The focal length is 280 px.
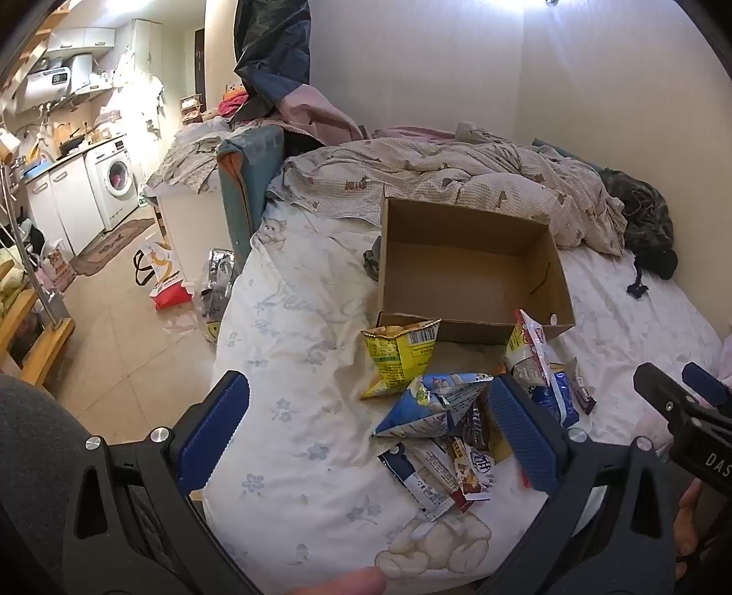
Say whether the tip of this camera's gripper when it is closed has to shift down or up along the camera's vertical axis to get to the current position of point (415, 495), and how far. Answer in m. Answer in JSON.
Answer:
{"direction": "down", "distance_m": 0.155}

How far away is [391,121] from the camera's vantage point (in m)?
1.545

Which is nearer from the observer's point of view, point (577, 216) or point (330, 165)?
point (577, 216)

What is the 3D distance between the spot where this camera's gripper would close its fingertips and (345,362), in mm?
227

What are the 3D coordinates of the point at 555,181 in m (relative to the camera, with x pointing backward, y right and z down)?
(-0.650, 0.553, -0.332)

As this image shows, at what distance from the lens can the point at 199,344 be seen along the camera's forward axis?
0.914 meters

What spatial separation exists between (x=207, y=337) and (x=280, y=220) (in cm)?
56.5

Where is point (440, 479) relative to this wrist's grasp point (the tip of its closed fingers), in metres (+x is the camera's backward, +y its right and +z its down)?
(-0.092, 0.071, 0.145)

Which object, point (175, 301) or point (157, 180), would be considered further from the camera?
point (175, 301)

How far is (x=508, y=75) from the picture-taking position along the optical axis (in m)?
1.305

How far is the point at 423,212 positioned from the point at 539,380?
0.282m

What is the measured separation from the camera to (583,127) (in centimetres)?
106.0

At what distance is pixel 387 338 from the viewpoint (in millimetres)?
297

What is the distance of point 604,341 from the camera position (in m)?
0.371

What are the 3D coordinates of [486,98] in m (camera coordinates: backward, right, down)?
(-1.431, 0.795, -1.308)

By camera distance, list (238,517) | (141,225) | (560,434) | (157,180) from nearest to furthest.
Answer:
(560,434)
(238,517)
(157,180)
(141,225)

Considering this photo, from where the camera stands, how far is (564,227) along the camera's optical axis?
0.581 meters

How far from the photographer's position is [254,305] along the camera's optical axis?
429 mm

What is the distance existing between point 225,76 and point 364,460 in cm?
174.9

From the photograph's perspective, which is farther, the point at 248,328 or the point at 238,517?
the point at 248,328

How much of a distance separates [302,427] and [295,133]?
96.3 cm

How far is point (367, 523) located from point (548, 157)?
1.415 meters

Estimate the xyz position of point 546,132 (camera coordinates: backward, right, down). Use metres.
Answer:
(-1.323, 1.149, -1.036)

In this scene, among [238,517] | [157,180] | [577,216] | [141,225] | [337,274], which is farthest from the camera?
[141,225]

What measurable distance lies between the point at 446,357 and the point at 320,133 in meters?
0.987

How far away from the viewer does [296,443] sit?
26.2 cm

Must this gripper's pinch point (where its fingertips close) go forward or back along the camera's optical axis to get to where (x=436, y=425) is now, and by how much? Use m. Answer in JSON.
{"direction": "forward", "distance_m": 0.104}
